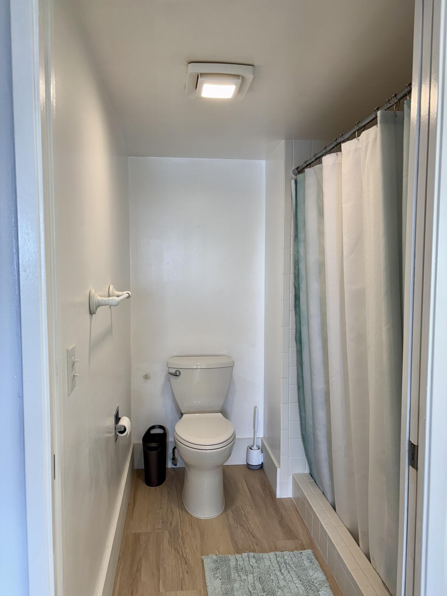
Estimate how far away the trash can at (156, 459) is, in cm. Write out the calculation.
Edges: (154, 425), (154, 486)
Actual size ≈ 40.4 cm
Apparent size = 486 - 425 = 61 px
Focal length ≈ 450 px
Depth = focal length · actual size / apparent size = 450 · 40.4 / 61 = 298.0 cm
